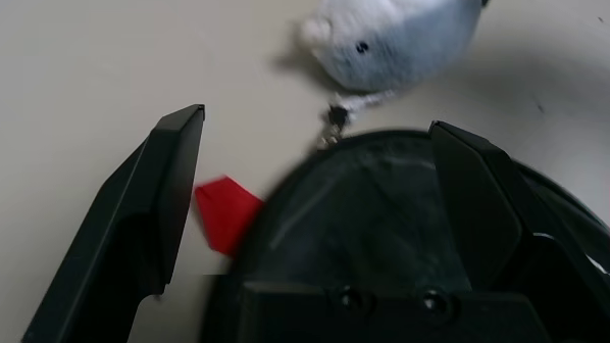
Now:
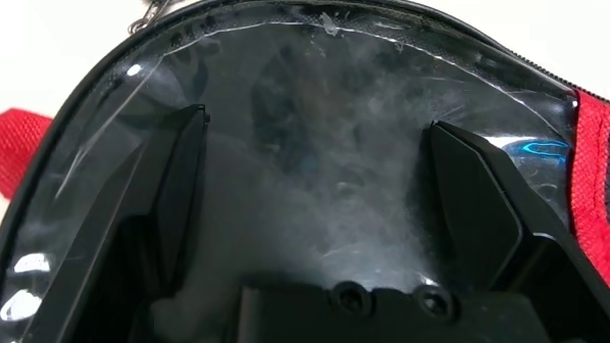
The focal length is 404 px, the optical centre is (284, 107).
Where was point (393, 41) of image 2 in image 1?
hidden
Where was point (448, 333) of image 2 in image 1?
on the gripper
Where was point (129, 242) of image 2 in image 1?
on the gripper
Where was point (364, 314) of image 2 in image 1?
on the gripper
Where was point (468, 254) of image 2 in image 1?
on the gripper
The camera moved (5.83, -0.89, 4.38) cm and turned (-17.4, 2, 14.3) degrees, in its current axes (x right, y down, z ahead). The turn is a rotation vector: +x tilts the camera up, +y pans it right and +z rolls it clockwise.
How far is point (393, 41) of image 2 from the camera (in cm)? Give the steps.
Match in image 1: hidden, so can't triangulate
Estimated depth ≈ 13.6 cm
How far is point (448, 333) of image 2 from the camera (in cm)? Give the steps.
Match in image 1: it moves with the camera, so can't triangulate
Estimated depth ≈ 5.6 cm
